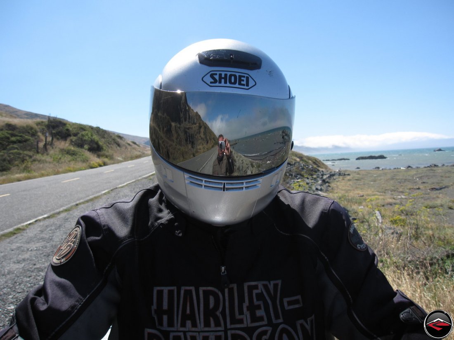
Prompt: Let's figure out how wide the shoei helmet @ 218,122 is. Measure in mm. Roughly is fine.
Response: Roughly 245 mm.

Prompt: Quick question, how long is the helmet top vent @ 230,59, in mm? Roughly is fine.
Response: That's around 113 mm.

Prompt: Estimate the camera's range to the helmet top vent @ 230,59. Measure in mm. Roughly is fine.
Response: Roughly 617 mm from the viewpoint.

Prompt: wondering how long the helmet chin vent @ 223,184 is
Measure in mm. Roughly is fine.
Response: Best guess, 122 mm.

